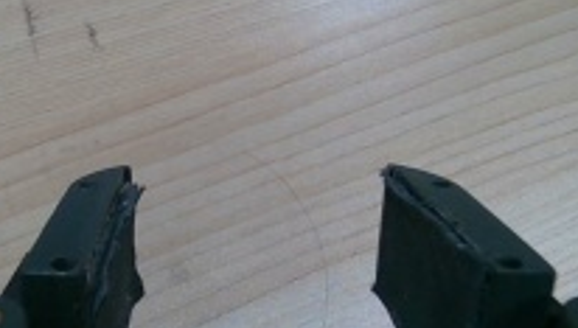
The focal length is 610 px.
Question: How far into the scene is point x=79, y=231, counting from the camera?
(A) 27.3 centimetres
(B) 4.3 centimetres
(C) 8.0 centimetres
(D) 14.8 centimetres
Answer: C

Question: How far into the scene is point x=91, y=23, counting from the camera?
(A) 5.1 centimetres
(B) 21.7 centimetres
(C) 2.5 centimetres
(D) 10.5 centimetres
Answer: B

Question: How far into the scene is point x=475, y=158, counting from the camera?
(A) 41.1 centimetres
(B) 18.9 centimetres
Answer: B

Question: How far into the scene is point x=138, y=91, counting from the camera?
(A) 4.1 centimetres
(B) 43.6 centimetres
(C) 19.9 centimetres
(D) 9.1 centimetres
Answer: C

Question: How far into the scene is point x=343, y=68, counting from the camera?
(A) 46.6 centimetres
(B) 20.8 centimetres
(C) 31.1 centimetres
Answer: B

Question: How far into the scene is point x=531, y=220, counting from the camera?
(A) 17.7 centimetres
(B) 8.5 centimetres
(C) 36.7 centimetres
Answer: A

